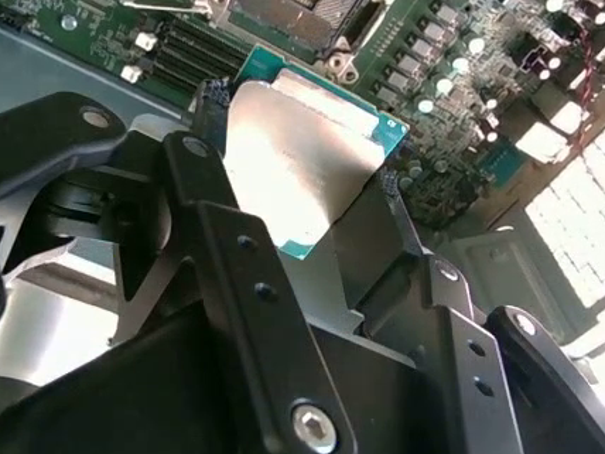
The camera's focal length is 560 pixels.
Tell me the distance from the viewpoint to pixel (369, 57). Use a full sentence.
Pixel (369, 57) appears at a camera distance of 0.300 meters.
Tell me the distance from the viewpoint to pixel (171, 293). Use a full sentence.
Pixel (171, 293) appears at a camera distance of 0.091 meters.
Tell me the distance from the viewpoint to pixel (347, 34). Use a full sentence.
Pixel (347, 34) appears at a camera distance of 0.290 meters.
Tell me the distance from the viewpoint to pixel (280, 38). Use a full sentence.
Pixel (280, 38) appears at a camera distance of 0.290 meters.
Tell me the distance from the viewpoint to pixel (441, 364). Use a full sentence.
Pixel (441, 364) appears at a camera distance of 0.092 meters.
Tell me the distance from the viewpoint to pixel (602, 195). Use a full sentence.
Pixel (602, 195) appears at a camera distance of 0.282 meters.
